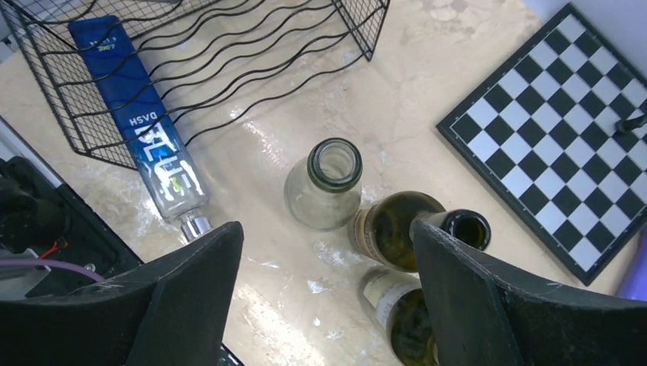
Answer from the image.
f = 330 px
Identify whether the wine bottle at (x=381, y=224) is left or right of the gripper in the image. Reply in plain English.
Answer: To line up with the wine bottle at (x=381, y=224), the gripper must shift right.
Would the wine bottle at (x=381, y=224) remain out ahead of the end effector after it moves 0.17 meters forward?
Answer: No.
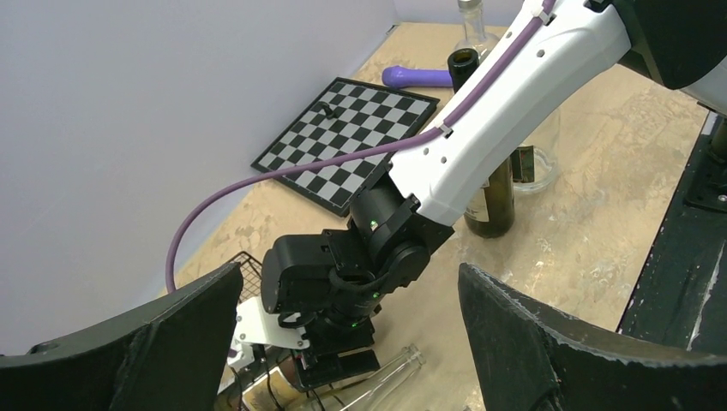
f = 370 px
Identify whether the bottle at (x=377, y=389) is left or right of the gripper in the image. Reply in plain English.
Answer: To line up with the bottle at (x=377, y=389), the gripper must shift right.
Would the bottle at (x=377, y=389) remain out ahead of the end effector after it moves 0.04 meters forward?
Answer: Yes.
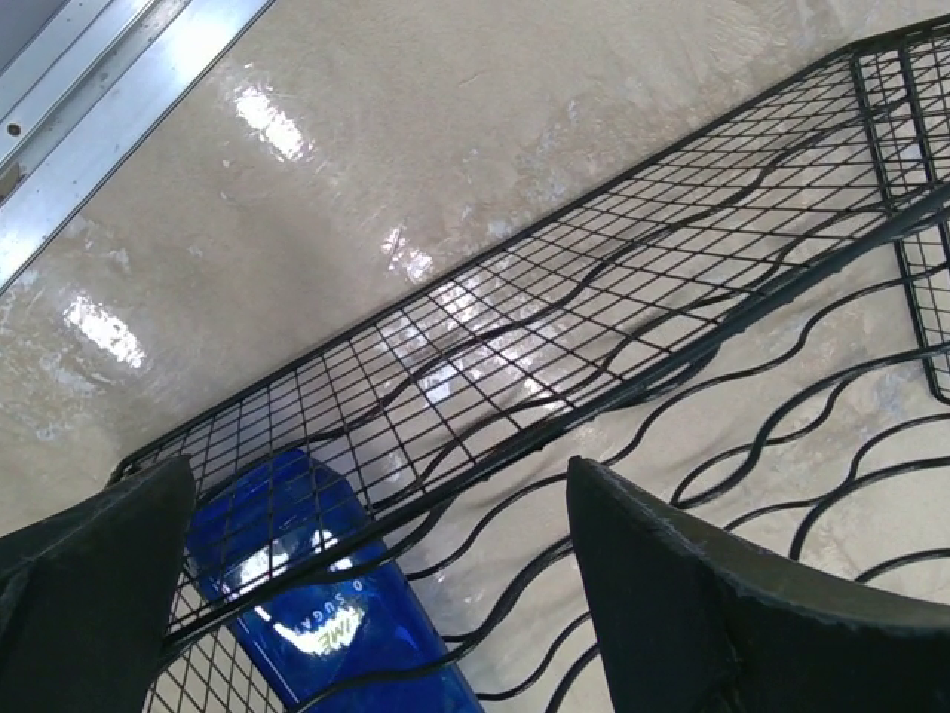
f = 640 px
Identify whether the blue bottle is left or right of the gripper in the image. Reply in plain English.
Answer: To line up with the blue bottle, the gripper must shift left.
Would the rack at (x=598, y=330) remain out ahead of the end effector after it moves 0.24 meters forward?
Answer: No.
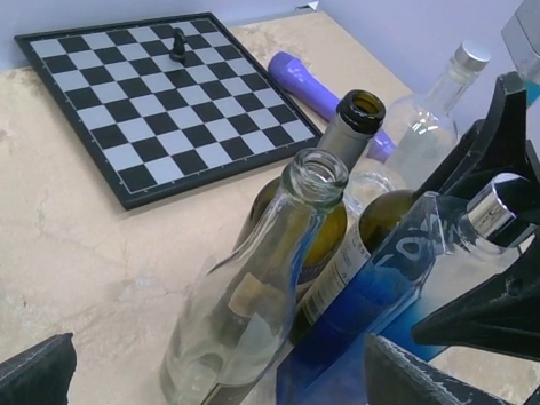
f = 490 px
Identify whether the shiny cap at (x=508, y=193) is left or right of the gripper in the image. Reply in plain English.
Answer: To line up with the shiny cap at (x=508, y=193), the gripper must shift right.
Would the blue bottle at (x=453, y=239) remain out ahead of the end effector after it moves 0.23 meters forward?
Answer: No.
